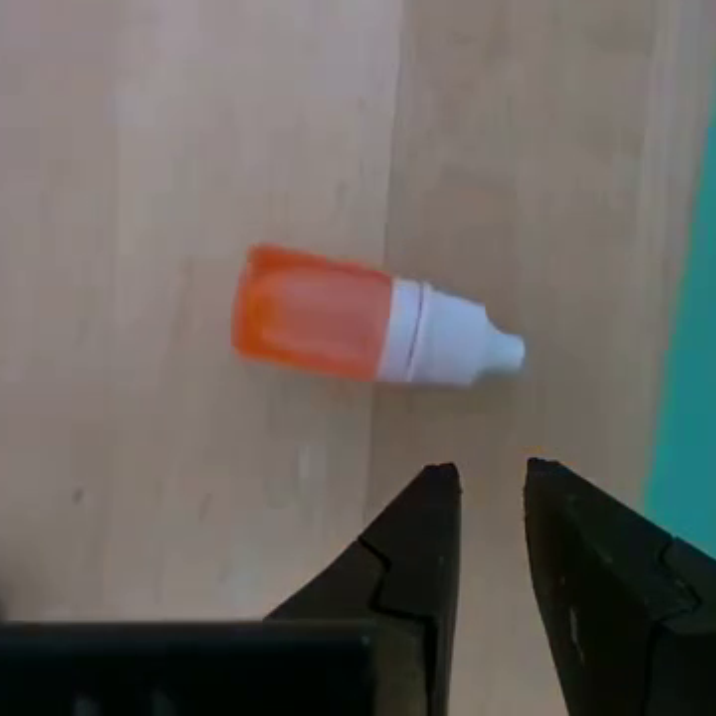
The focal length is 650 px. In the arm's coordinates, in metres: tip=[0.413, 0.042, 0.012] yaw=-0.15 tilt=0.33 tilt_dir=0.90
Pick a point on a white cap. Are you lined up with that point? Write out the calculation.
White cap: pixel (446, 347)
Going straight down, the gripper lands at: (463, 456)
Gap right in the image ≈ -0.006 m
Gap up in the image ≈ 0.022 m
Image right, in the arm's axes = (cos(yaw), sin(yaw)) = (cos(-0.15), sin(-0.15)) = (0.989, -0.149)
Image up, in the arm's axes = (-sin(yaw), cos(yaw)) = (0.149, 0.989)
Move = gap right × image right + gap up × image up = -0.006 × (0.989, -0.149) + 0.022 × (0.149, 0.989) = (-0.003, 0.023) m
Goal = tip + move = (0.413, 0.042) + (-0.003, 0.023) = (0.410, 0.065) m
Length of the move = √((-0.003)² + 0.023²) = 0.023 m
Lined up (within 0.02 m)? 0.023 ≥ 0.02, so no
